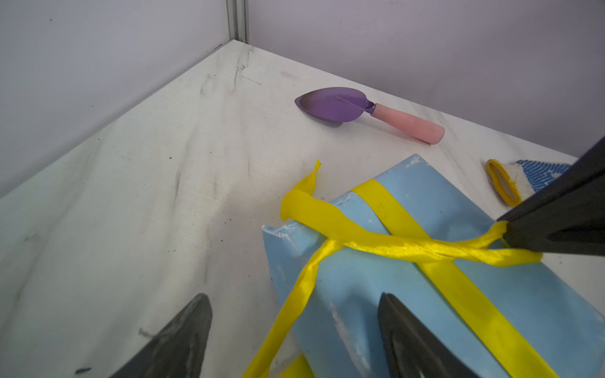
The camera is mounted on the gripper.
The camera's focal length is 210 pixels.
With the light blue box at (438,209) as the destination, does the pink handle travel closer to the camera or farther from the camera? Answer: closer
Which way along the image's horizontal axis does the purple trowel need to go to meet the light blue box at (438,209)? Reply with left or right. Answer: right
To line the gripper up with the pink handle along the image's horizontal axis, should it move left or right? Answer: right
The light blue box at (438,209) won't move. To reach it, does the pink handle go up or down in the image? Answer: down
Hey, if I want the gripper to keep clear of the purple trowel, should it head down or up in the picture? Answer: down
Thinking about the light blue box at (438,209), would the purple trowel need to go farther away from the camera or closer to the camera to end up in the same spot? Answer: closer
